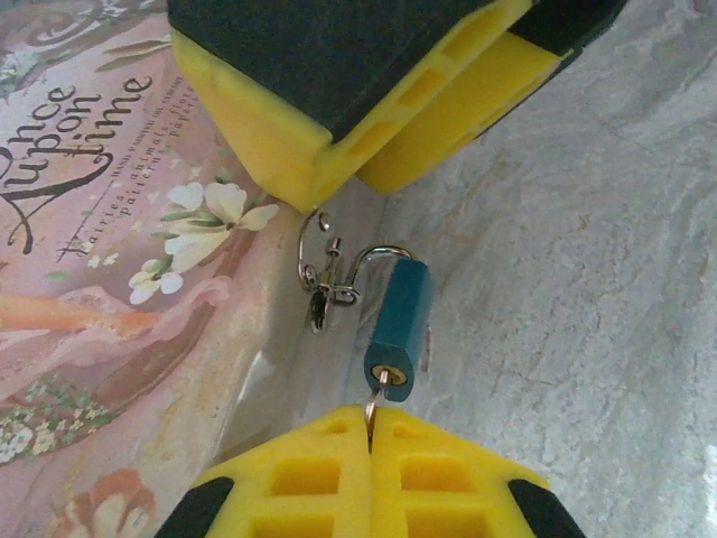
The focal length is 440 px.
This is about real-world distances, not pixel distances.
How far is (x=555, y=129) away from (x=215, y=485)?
9.26 inches

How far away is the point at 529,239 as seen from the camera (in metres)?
0.193

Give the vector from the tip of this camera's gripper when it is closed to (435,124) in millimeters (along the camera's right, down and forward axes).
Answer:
(19, -72, 22)

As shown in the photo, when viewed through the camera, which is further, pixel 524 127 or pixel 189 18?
pixel 524 127

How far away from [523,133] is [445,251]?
3.50 inches

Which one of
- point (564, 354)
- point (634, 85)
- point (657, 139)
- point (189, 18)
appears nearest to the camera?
point (189, 18)

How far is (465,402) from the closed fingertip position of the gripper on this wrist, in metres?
0.075

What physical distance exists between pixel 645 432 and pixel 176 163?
0.173 m

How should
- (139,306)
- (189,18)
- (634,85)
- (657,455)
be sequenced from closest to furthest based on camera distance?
1. (189,18)
2. (139,306)
3. (657,455)
4. (634,85)

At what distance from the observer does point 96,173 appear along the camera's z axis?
13.2 centimetres

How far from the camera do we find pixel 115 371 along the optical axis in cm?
9.6

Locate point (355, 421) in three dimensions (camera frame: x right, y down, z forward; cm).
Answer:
(0.0, 2.8, 8.2)

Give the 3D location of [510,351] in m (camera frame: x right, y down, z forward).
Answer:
(0.058, 0.031, 0.165)

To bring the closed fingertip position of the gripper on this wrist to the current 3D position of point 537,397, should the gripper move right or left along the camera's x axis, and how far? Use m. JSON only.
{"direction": "right", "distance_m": 0.062}

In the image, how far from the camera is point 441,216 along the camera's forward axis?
20.8 cm

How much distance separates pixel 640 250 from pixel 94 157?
208mm

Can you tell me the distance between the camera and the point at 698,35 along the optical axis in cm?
26.1

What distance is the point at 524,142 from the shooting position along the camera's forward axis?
22.9 centimetres

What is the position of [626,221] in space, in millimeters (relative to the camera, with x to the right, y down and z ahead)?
(119, -21, 192)

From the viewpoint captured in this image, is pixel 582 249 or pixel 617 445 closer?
pixel 617 445

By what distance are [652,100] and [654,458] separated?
190 millimetres

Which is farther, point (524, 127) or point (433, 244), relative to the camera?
point (524, 127)

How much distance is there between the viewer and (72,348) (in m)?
0.099

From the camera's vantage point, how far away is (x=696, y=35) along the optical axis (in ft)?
0.858

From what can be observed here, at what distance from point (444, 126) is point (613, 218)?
122 mm

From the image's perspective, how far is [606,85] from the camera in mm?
246

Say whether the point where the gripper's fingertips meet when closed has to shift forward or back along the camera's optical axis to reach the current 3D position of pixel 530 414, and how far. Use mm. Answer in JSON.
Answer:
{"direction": "forward", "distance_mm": 58}
